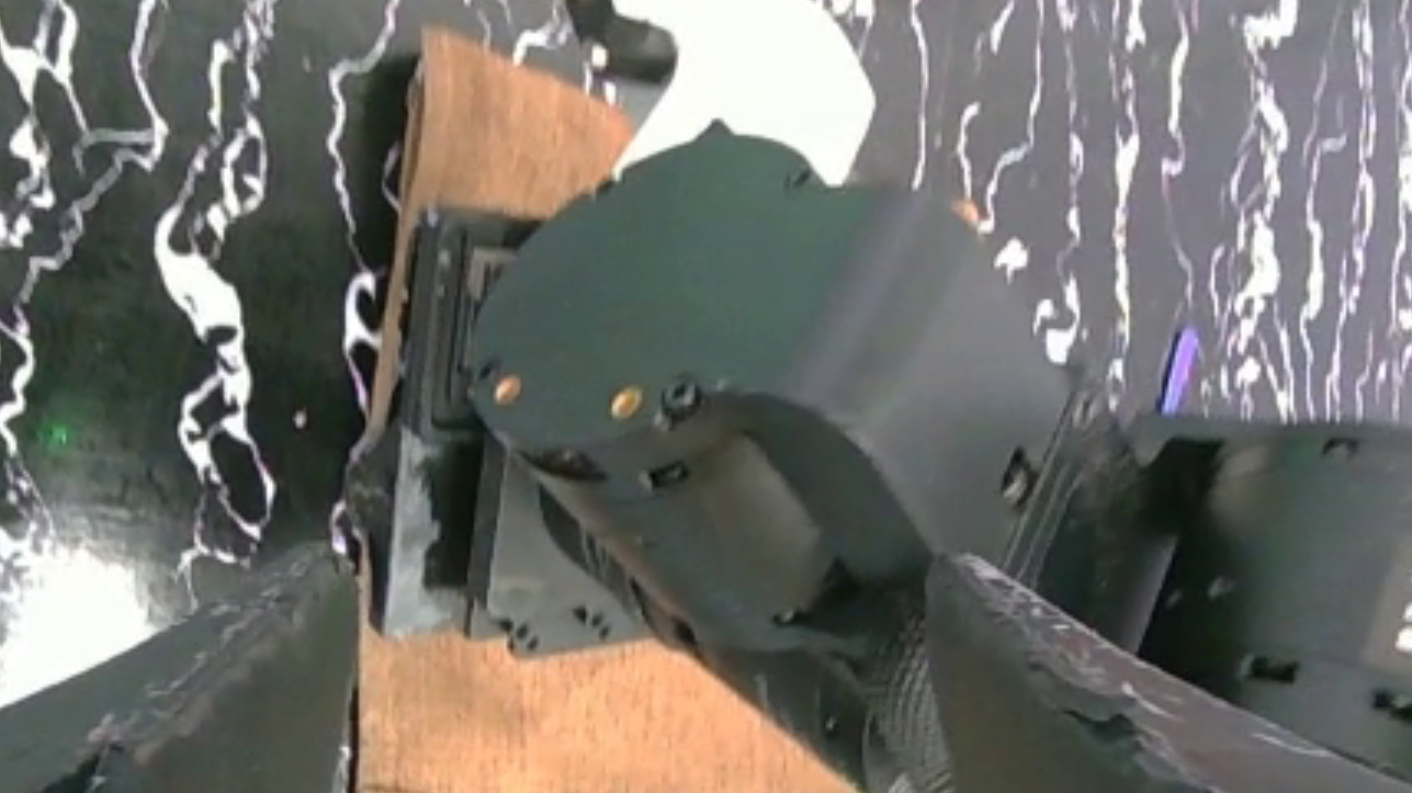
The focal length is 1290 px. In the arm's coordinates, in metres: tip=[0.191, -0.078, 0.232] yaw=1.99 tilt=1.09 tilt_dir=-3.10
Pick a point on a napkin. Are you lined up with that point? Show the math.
Napkin: at (600, 751)
Where the gripper would land if lowered straight down: (142, 555)
Offset right in the picture: about 0.142 m
Offset up in the picture: about -0.061 m
Picture right, in the arm's axes = (cos(yaw), sin(yaw)) = (cos(1.99), sin(1.99)) = (-0.407, 0.913)
Picture up, in the arm's axes = (-sin(yaw), cos(yaw)) = (-0.913, -0.407)
Move = offset right * picture right + offset up * picture up = 0.142 * (-0.407, 0.913) + (-0.061) * (-0.913, -0.407) = (-0.002, 0.154) m
Target = tip + move = (0.191, -0.078) + (-0.002, 0.154) = (0.189, 0.076) m
Length of the move = sqrt((-0.002)^2 + 0.154^2) = 0.154 m
Lined up (within 0.02 m)? 0.154 >= 0.02, so no
